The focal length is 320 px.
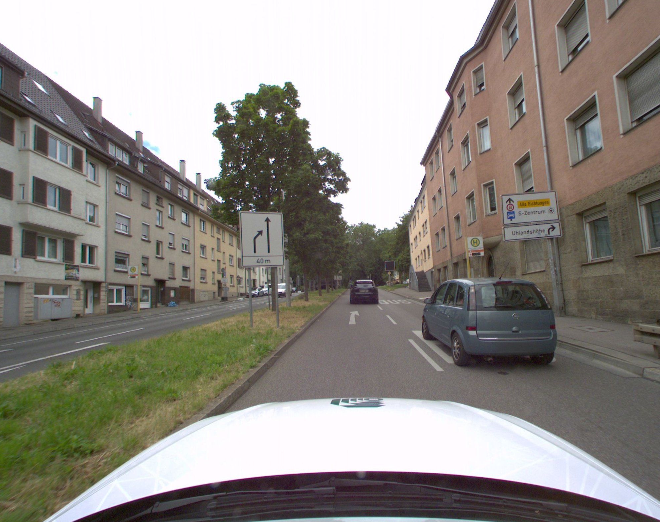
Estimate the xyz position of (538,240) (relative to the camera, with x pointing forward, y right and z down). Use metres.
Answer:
(11.79, 8.01, -0.76)

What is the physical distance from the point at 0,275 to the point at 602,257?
26.1m

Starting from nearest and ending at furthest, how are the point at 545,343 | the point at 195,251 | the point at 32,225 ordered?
the point at 545,343 < the point at 32,225 < the point at 195,251

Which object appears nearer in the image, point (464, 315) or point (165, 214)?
point (464, 315)

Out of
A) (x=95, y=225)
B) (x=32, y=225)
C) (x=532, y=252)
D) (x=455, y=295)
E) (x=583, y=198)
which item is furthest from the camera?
(x=95, y=225)

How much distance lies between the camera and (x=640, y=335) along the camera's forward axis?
16.6 feet

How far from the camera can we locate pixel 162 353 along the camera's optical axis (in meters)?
6.33

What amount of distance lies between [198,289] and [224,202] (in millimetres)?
27605

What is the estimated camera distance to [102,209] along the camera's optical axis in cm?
2485

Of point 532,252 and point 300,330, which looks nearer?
point 300,330

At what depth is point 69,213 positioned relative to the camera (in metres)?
21.4

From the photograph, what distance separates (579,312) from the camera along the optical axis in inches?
365

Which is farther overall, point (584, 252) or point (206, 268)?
point (206, 268)

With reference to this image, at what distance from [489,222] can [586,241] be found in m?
5.73

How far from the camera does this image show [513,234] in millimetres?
10138

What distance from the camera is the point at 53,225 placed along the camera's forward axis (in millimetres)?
20192

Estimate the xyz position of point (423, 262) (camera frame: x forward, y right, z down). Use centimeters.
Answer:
(3751, 1125, 20)

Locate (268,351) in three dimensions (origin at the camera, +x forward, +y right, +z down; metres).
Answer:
(6.32, -1.18, 1.75)

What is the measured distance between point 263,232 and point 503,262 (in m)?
10.9

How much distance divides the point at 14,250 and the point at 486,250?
981 inches

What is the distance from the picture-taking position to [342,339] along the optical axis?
27.4 feet

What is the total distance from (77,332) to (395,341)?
13909 millimetres

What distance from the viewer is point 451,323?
19.3 feet
